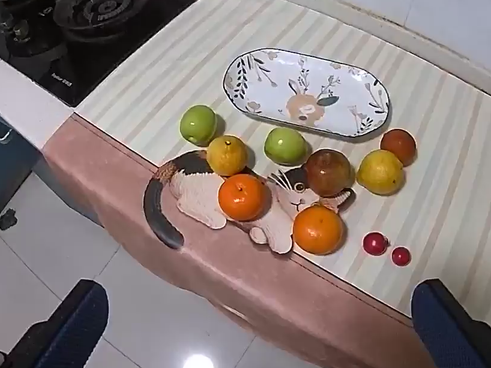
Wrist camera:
Comparing how far the green fruit located at (197, 125) and the oval patterned plate are from the camera, the nearer is the green fruit.
Side to side, the width of the green fruit located at (197, 125) is about 55 millimetres.
From the lens, the gas stove is about 662 millimetres away.
